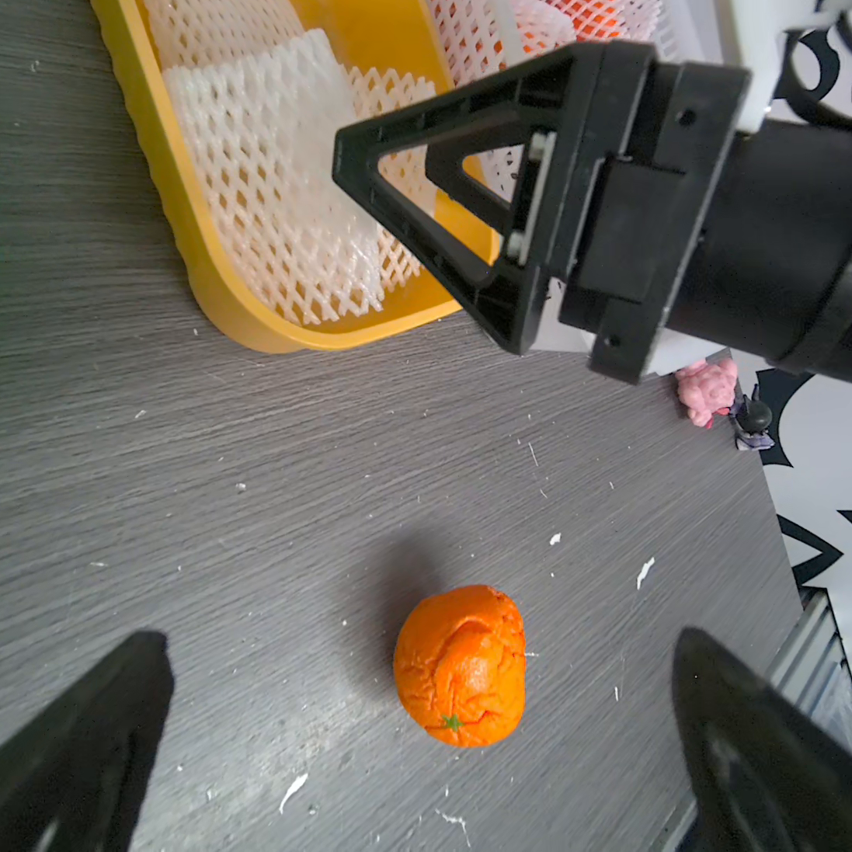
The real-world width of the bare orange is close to 2.4 in.
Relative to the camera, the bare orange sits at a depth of 9.0 in.
